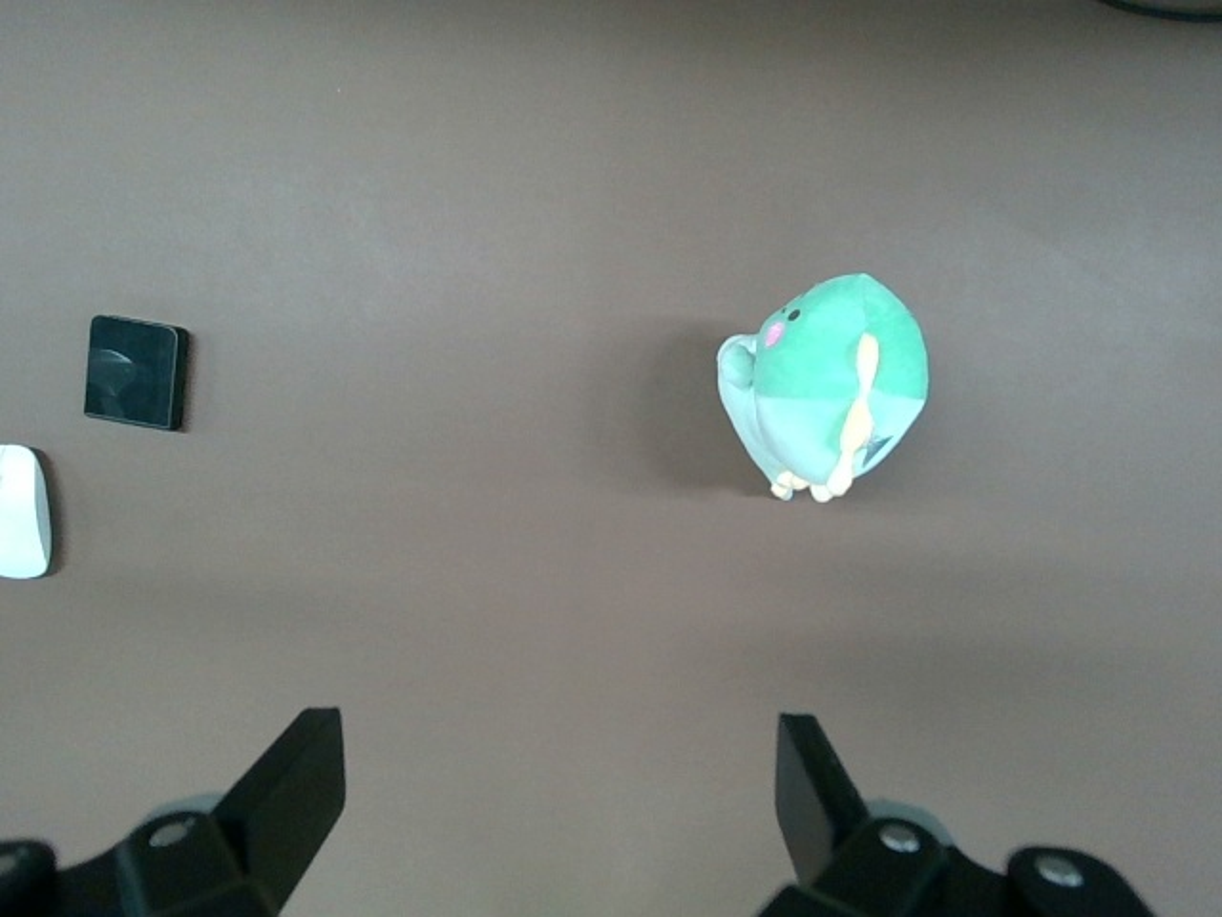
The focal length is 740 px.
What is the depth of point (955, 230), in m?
0.579
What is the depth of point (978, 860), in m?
0.639
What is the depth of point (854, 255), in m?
0.583
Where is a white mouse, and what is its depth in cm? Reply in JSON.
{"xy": [23, 486], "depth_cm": 61.0}
